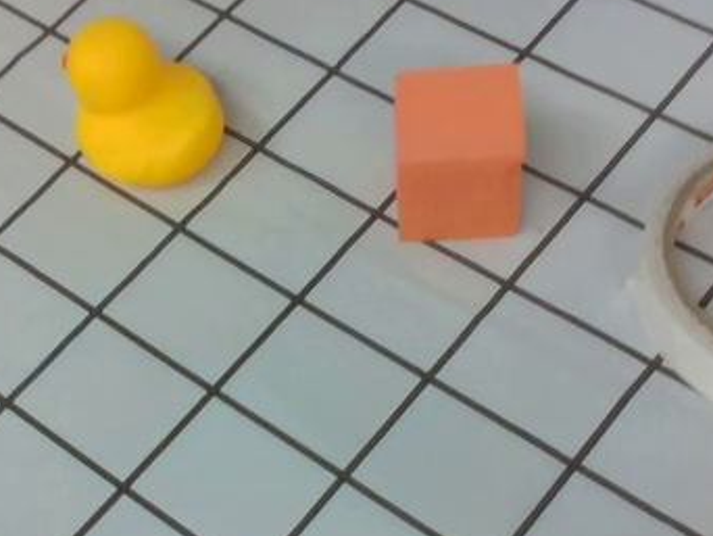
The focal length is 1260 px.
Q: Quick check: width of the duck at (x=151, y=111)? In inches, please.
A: 2.1 in
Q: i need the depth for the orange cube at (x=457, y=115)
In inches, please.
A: 14.2 in
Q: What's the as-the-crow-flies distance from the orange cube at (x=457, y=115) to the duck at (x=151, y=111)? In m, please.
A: 0.097 m
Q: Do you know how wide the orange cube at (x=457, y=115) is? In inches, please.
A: 1.4 in
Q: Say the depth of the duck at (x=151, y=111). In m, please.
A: 0.397 m
